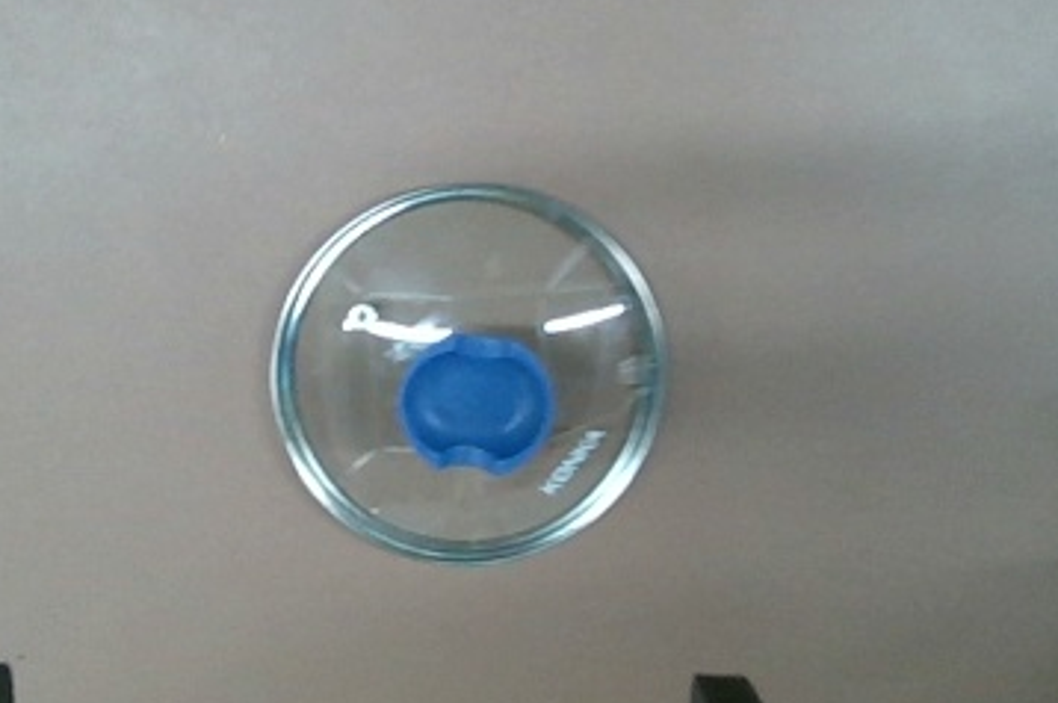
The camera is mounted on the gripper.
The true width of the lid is 17.4 cm.
